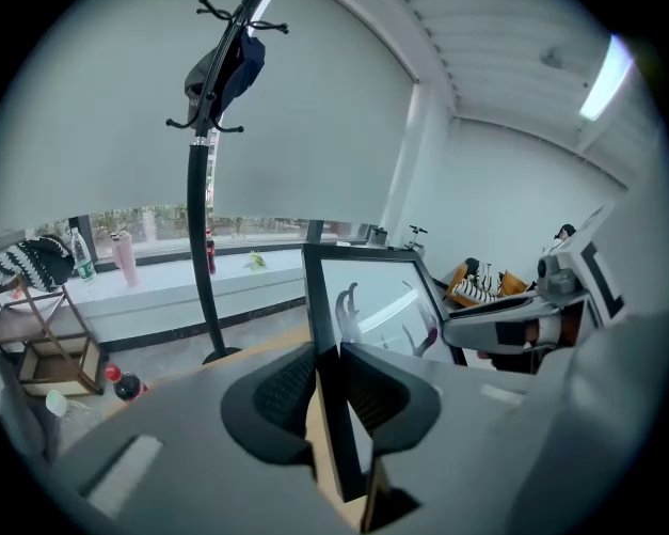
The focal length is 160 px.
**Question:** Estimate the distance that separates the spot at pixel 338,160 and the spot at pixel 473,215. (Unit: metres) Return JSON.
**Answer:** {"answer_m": 2.103}

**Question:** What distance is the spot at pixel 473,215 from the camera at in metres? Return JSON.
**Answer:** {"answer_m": 1.856}

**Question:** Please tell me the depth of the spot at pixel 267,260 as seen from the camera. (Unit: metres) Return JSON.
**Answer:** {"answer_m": 1.077}

